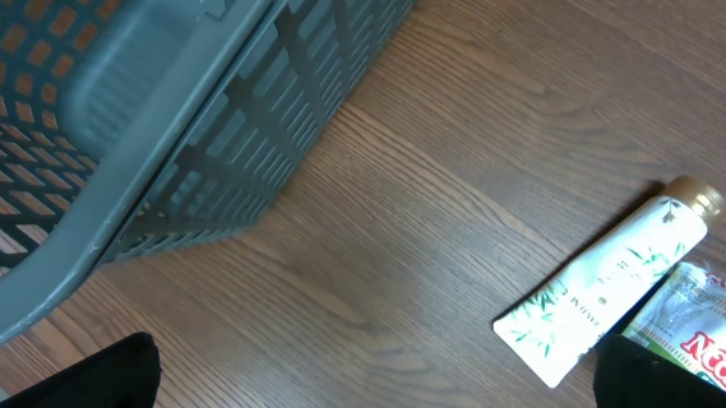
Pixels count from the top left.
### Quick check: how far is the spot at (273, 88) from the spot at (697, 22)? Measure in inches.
About 17.1 inches

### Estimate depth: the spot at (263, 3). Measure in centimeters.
About 14.3 centimeters

